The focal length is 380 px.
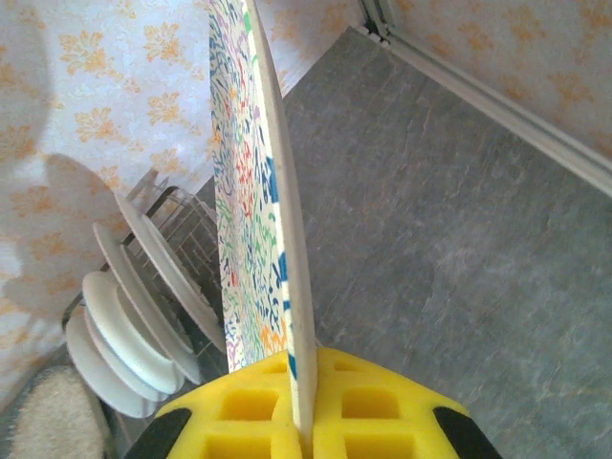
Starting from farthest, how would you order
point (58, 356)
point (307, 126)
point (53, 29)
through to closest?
point (58, 356)
point (307, 126)
point (53, 29)

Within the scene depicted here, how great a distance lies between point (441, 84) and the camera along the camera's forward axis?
0.54m

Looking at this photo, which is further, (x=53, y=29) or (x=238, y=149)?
(x=53, y=29)

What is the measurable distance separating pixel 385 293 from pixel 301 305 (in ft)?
1.49

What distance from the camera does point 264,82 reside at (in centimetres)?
7.6

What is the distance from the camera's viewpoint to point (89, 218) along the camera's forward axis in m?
0.59

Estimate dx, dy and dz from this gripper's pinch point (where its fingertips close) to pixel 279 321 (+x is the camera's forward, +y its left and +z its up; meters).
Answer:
(0.027, 0.010, 0.005)

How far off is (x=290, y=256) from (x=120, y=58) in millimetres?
505

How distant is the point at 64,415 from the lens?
67.1 centimetres

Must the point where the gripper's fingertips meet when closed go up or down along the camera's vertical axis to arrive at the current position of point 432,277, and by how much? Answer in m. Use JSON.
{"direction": "down", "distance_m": 0.031}

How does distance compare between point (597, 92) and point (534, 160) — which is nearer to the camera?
point (597, 92)

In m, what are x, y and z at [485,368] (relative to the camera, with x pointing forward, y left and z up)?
(0.433, -0.205, -0.166)

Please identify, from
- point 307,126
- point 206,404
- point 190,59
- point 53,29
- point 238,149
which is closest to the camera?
point 206,404

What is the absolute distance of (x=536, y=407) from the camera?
1.326 ft

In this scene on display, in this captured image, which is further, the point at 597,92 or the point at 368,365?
the point at 597,92

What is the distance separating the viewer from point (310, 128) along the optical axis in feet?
2.03

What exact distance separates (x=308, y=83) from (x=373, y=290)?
1.214ft

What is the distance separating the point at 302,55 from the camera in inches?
24.56

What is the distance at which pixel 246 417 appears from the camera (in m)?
0.07

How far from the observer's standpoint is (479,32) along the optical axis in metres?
0.48

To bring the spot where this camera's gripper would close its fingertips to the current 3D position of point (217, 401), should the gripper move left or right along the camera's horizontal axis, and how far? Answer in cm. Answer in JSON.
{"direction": "left", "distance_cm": 1.7}

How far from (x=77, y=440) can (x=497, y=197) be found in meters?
0.78

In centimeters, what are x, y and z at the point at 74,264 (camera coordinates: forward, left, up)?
(63.3, 40.3, -6.5)

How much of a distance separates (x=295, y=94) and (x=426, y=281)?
385mm

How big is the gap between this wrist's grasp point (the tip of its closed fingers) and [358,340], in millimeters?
431

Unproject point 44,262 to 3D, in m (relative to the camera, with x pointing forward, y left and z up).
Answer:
(0.594, 0.426, -0.058)

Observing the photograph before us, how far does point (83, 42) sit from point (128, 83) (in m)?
0.07
